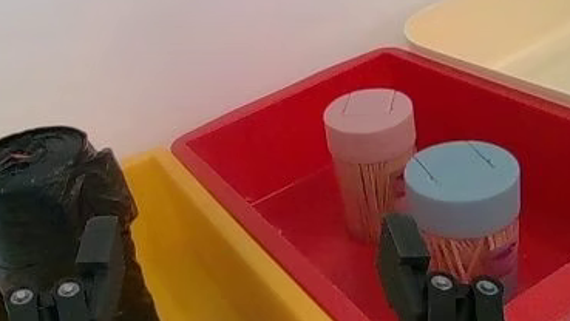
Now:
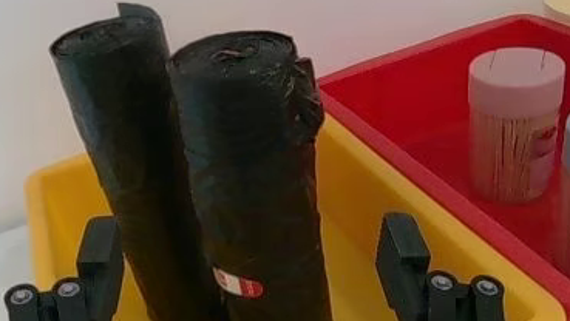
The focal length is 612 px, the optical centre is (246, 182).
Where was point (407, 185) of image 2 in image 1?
[254, 251]
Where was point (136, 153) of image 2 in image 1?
out of view
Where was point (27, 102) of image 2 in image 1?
out of view
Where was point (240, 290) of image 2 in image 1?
out of view
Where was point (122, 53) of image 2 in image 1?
out of view
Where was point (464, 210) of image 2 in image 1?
[306, 274]
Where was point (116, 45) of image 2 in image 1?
out of view
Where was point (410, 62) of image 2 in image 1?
[277, 108]
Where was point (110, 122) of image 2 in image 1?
out of view
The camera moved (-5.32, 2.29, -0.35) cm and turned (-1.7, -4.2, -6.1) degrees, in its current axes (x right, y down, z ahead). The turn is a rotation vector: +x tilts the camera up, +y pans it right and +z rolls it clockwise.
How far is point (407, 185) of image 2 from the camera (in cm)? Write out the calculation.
Same point in image 1: (254, 251)
Lens distortion: small
With the camera's turn undone = (254, 251) rotated by (1.7, 4.2, 6.1) degrees = (292, 236)
Disparity in x = 292 - 407 = -115 px
Pixels from centre = 292 - 246 = 46 px
Depth = (focal length × move right - pixels from centre × move ahead) / disparity = (612 × (-5.32) - 46 × (-0.35)) / (-115) = (-3255.84 - (-16.1)) / (-115) = -3239.74 / (-115) = 28.2 cm
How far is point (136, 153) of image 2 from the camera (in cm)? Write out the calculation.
Same point in image 1: out of view, so can't triangulate
Depth ≈ 26.4 cm
